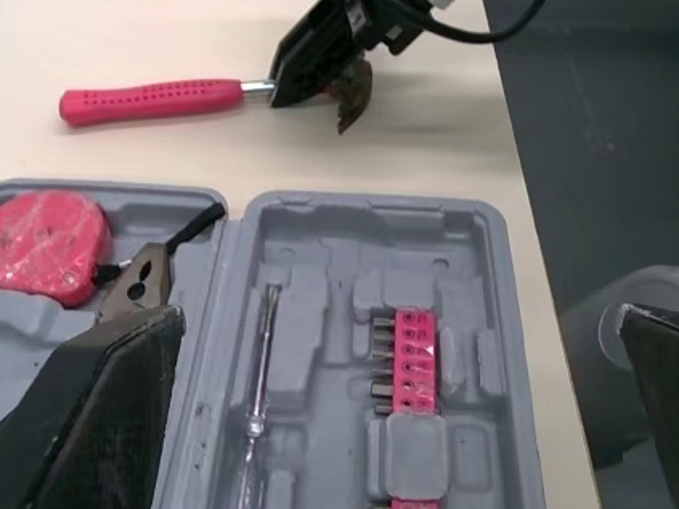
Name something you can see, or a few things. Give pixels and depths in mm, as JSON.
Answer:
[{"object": "tool case", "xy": [477, 248], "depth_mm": 284}]

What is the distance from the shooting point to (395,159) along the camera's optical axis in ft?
1.100

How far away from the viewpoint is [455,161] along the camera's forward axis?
335 mm

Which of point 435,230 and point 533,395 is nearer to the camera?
point 533,395

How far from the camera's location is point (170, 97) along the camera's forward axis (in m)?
0.349

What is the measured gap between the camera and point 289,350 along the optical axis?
0.802 ft

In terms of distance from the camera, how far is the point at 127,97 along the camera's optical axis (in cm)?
34.8

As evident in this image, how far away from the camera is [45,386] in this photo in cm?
6.8

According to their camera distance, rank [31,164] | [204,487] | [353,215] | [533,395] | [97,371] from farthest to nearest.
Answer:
[31,164], [353,215], [533,395], [204,487], [97,371]

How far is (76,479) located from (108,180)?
287 mm

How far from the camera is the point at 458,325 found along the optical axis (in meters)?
0.257

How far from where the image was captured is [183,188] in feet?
0.964

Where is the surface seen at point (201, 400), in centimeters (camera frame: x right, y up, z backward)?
(-4.9, -5.3, -22.8)

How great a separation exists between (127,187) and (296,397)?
0.133 m

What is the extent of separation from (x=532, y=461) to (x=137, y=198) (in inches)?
8.01

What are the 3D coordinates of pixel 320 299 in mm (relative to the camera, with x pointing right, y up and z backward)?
(-7, -18, -259)

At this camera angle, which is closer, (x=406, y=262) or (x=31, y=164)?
(x=406, y=262)
